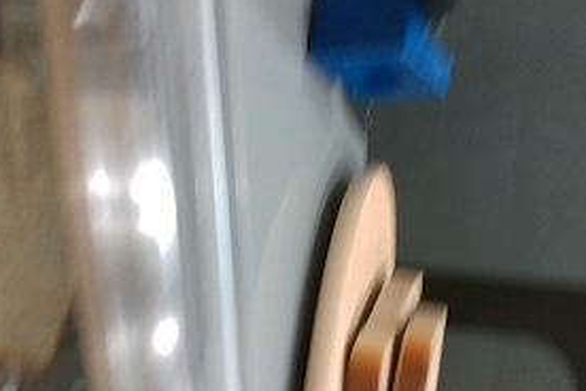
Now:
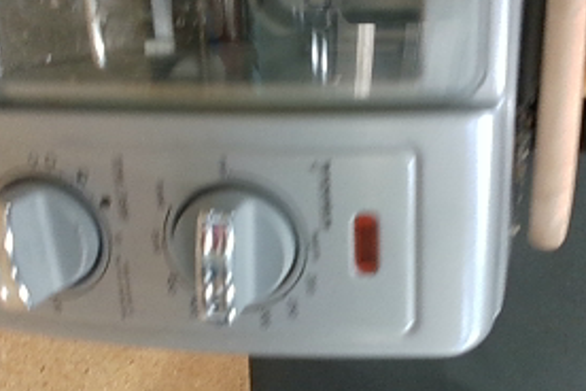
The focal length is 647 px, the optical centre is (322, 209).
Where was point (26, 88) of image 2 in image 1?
out of view
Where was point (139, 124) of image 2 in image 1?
out of view
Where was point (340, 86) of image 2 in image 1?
out of view
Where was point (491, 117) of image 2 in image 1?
out of view
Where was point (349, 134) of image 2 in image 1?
out of view
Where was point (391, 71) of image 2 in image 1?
out of view
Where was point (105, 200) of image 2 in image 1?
out of view
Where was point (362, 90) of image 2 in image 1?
out of view
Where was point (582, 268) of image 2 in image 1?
out of view
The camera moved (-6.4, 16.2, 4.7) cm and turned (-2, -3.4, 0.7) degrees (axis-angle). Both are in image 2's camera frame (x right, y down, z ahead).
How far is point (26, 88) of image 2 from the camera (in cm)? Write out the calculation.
Match in image 1: out of view, so can't triangulate
Depth by eye ≈ 19.8 cm
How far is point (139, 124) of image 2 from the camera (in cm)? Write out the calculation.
Match in image 1: out of view, so can't triangulate
Depth by eye ≈ 18.6 cm
